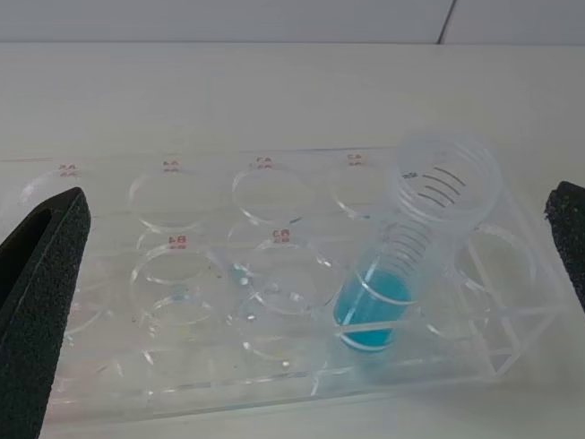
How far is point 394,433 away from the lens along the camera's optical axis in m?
0.253

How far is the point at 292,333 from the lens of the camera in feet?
0.863

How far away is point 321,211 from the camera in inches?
12.62

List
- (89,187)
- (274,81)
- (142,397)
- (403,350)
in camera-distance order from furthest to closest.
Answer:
(274,81), (89,187), (403,350), (142,397)

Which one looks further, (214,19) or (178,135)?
(214,19)

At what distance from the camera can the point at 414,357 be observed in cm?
27.4

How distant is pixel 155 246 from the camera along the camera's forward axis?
0.287 metres

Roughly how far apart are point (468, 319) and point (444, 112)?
16.1 cm

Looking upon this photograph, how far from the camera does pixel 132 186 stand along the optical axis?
0.313 m

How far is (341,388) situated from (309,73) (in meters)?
0.224

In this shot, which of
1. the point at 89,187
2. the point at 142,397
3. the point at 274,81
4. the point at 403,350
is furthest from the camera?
the point at 274,81

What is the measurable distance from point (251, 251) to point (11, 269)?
8.05 inches

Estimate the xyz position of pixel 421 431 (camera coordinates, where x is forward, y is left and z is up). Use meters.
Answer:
(0.255, -0.057, -0.093)

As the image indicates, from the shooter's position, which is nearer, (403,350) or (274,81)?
(403,350)

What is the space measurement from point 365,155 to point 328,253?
85 mm

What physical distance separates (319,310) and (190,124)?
148 millimetres

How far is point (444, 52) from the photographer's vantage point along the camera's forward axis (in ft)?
1.451

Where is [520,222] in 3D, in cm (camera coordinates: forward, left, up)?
(34.4, -13.4, -0.2)

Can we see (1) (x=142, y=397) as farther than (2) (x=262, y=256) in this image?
No

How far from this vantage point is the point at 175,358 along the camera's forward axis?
0.249 metres

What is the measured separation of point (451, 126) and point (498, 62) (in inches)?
3.75

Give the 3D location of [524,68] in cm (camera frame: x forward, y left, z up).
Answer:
(44.4, -17.6, 11.5)

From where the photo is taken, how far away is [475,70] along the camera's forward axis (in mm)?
432
